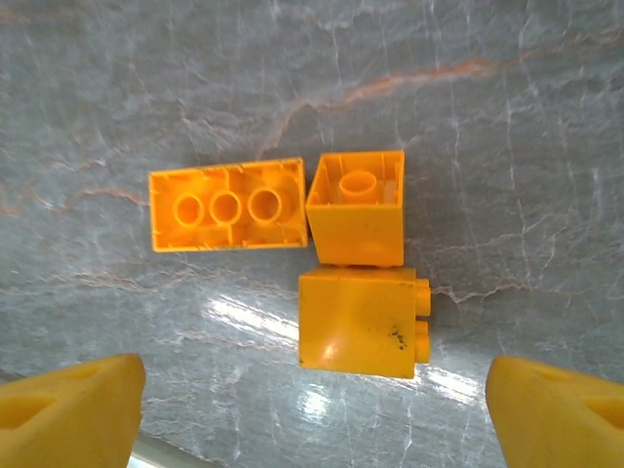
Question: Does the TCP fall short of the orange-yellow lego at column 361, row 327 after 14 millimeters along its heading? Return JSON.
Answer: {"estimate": true}

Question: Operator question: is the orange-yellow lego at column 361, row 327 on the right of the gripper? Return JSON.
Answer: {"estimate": true}

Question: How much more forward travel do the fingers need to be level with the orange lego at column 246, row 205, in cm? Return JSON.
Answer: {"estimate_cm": 6.5}

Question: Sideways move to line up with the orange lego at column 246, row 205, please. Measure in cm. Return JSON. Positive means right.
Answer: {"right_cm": -2.7}

